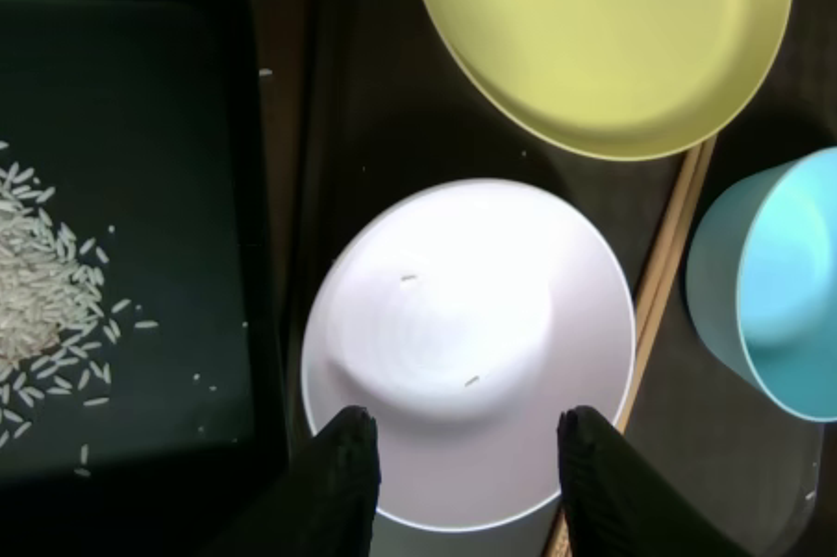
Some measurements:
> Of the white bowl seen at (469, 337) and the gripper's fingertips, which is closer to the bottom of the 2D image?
The gripper's fingertips are closer to the bottom edge than the white bowl seen at (469, 337).
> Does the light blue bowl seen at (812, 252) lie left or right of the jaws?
Easy: right.
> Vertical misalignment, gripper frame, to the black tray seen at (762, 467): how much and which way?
Moving 0.175 m down aligns it.
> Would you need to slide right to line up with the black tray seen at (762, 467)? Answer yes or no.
yes
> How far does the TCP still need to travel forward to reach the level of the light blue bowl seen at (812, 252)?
Close to 0.197 m.
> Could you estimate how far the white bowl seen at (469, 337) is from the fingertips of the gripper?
0.153 m in a straight line.
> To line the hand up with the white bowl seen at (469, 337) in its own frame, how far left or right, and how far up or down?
The in-plane displacement from the gripper axis to the white bowl seen at (469, 337) amounts to 0.002 m right and 0.078 m down.
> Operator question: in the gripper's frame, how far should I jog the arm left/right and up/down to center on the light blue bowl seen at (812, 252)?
The gripper should go 0.177 m right and 0.074 m down.
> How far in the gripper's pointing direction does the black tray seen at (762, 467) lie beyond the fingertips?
Around 0.152 m to go.
